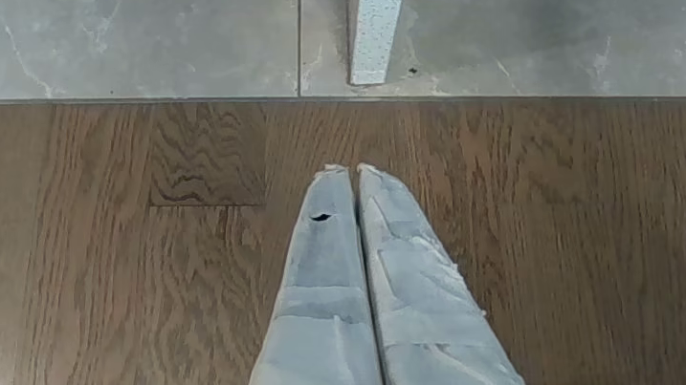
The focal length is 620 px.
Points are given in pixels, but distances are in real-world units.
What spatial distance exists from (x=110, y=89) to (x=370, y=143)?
0.322 metres

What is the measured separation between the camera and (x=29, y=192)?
0.694 meters

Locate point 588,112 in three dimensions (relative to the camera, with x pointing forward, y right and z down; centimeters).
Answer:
(76.9, 29.1, -9.4)

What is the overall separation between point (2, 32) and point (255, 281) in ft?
1.503

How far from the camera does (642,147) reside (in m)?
0.757

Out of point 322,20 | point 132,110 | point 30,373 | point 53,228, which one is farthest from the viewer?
point 322,20

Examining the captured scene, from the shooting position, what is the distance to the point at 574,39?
2.635 ft

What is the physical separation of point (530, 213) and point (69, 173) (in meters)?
0.531

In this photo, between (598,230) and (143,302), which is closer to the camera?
(143,302)

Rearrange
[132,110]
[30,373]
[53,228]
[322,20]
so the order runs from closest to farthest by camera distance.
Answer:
[30,373] < [53,228] < [132,110] < [322,20]

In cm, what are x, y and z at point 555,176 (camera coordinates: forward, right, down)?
(73.9, 24.3, -1.7)

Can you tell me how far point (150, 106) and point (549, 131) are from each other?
1.560 ft

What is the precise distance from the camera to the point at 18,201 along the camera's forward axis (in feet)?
2.264

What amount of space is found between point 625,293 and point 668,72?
0.288 metres

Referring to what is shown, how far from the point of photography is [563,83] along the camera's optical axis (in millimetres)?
780

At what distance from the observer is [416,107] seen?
2.493 feet

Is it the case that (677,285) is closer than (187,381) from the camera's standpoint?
No

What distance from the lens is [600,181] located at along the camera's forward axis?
2.427 feet

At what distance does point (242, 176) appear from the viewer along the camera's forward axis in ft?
2.354

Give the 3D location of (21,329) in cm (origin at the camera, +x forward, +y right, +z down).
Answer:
(64.2, -34.6, 14.7)

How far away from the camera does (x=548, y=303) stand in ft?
2.258

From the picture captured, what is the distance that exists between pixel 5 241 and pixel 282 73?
1.236 feet

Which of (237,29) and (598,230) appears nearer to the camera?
(598,230)
